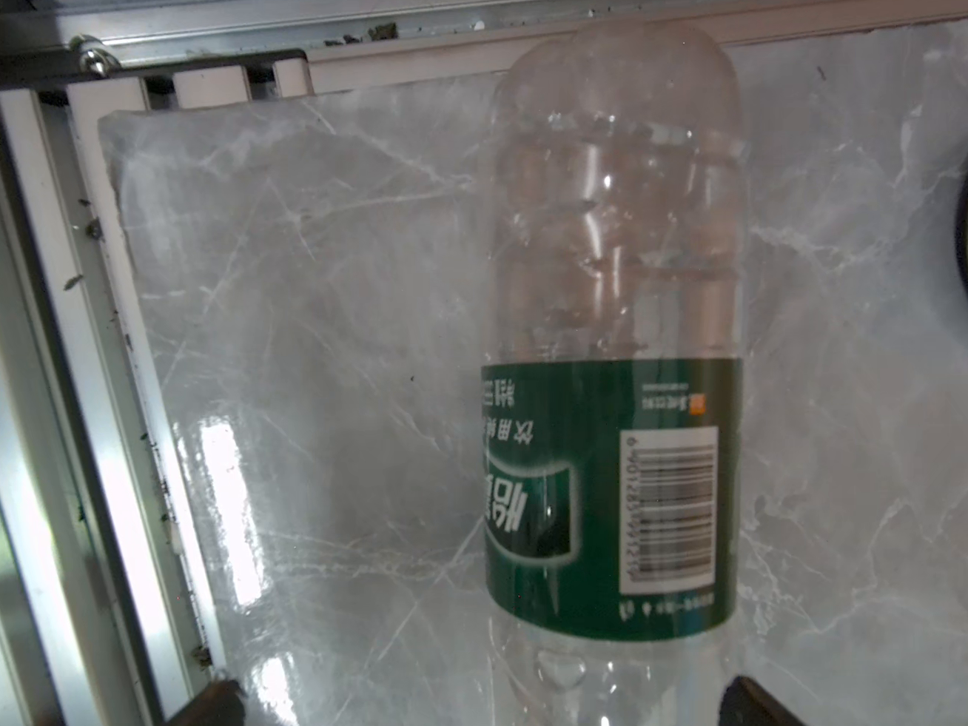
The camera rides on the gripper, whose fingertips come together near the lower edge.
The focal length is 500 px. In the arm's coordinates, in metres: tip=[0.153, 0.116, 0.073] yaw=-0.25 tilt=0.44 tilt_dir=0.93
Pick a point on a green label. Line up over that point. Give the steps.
Green label: at (612, 440)
Where the gripper would land: (441, 584)
Error right in the picture ~ 0.027 m
Error up in the picture ~ 0.047 m
Picture right, in the arm's axes = (cos(yaw), sin(yaw)) = (cos(-0.25), sin(-0.25)) = (0.969, -0.247)
Picture up, in the arm's axes = (-sin(yaw), cos(yaw)) = (0.247, 0.969)
Move = error right * picture right + error up * picture up = 0.027 * (0.969, -0.247) + 0.047 * (0.247, 0.969) = (0.038, 0.039) m
New position = tip + move = (0.153, 0.116) + (0.038, 0.039) = (0.191, 0.155) m
Length of the move = sqrt(0.038**2 + 0.039**2) = 0.054 m
Lined up to begin with (within 0.02 m)? 0.054 >= 0.02, so no
